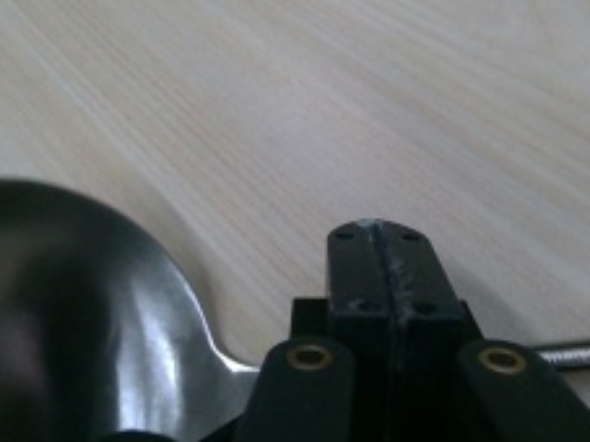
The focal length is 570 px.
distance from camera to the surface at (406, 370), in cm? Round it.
7 cm

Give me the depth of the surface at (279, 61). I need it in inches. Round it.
6 in

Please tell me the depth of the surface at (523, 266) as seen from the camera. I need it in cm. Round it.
12 cm

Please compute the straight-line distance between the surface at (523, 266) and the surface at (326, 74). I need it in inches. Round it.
3 in

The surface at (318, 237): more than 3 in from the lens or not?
yes

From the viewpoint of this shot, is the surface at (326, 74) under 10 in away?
yes

